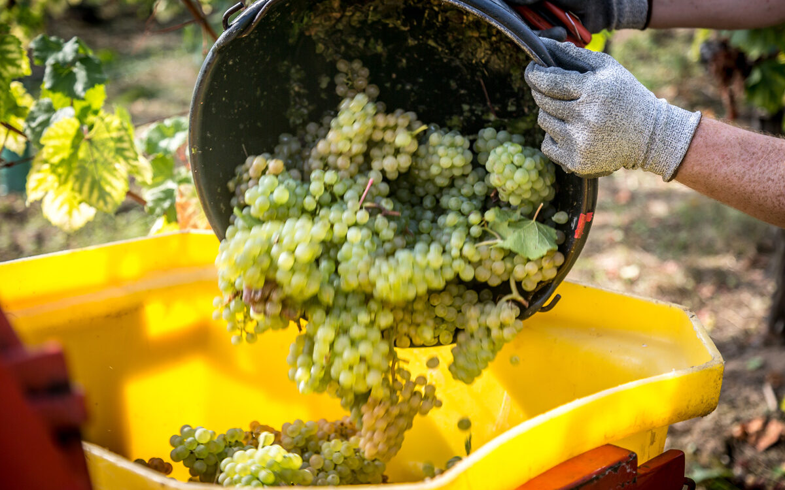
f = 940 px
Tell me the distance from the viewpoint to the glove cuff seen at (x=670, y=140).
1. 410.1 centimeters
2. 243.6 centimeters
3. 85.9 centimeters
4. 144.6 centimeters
3
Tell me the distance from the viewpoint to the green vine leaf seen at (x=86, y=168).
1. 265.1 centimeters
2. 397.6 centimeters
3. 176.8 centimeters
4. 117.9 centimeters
4
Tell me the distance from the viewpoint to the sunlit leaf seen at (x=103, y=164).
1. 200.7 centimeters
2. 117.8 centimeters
2
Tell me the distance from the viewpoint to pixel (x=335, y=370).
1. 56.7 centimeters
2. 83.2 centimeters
2
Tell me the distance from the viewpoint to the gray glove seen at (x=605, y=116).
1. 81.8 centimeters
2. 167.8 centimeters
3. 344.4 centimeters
1
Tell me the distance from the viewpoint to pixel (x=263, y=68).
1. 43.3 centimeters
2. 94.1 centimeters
2
